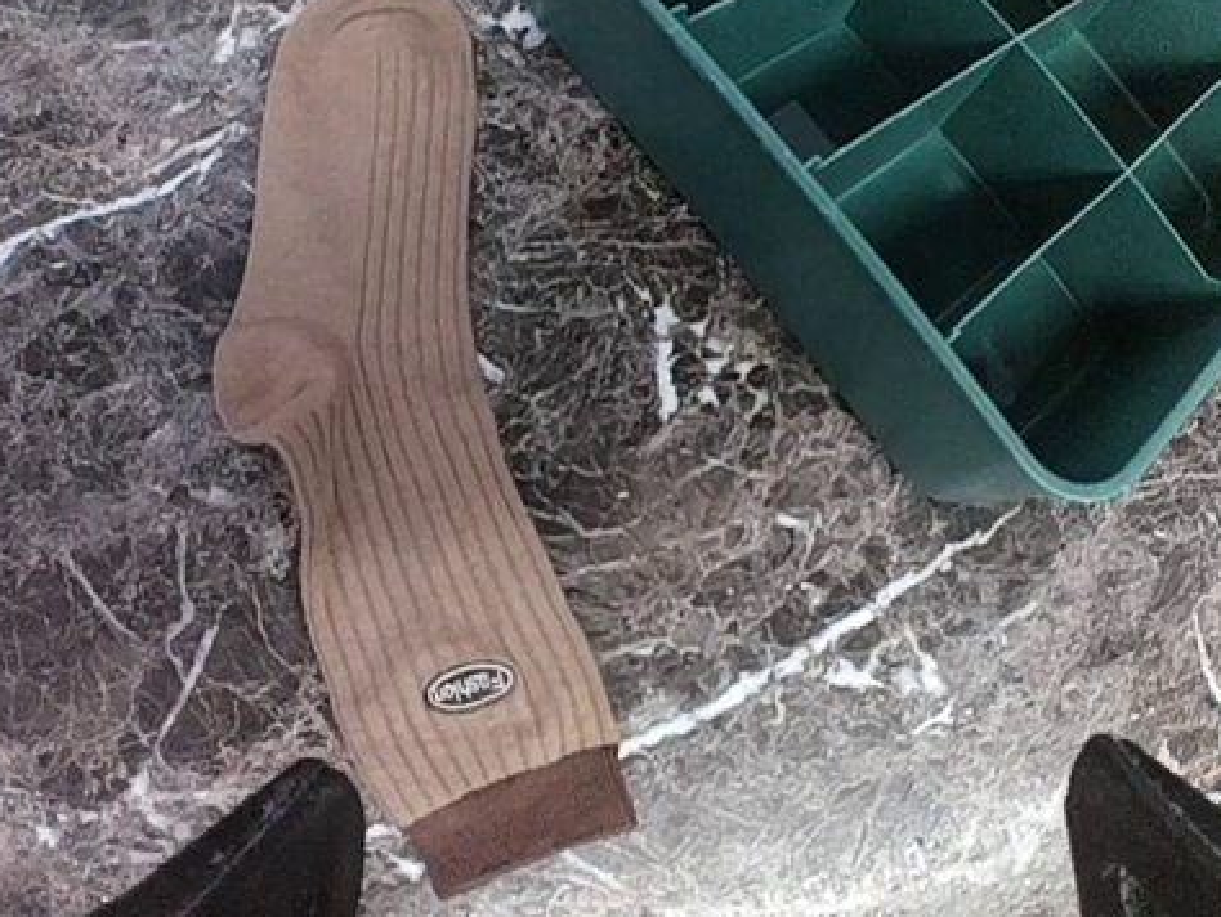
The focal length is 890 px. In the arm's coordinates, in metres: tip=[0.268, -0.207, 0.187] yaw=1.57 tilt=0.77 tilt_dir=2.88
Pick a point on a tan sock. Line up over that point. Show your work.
Tan sock: at (470, 701)
Going straight down, the gripper lands at: (578, 701)
Error right in the image ≈ -0.033 m
Error up in the image ≈ -0.001 m
Image right, in the arm's axes = (cos(yaw), sin(yaw)) = (cos(1.57), sin(1.57)) = (0.001, 1.000)
Image up, in the arm's axes = (-sin(yaw), cos(yaw)) = (-1.000, 0.001)
Move = error right × image right + error up × image up = -0.033 × (0.001, 1.000) + (-0.001) × (-1.000, 0.001) = (0.001, -0.033) m
New position = tip + move = (0.268, -0.207) + (0.001, -0.033) = (0.269, -0.240) m
Distance to move = √(0.001² + (-0.033)²) = 0.033 m
Lined up before moving (within 0.02 m)? 0.033 ≥ 0.02, so no
